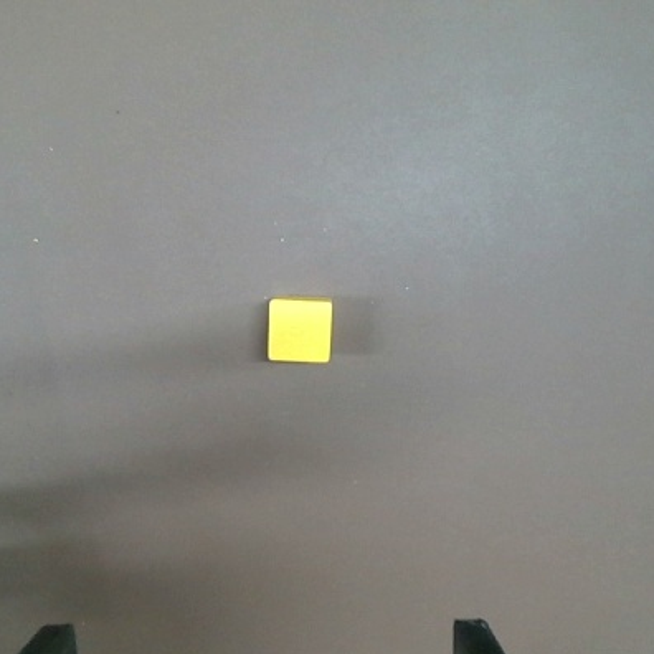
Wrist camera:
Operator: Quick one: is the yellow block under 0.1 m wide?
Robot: yes
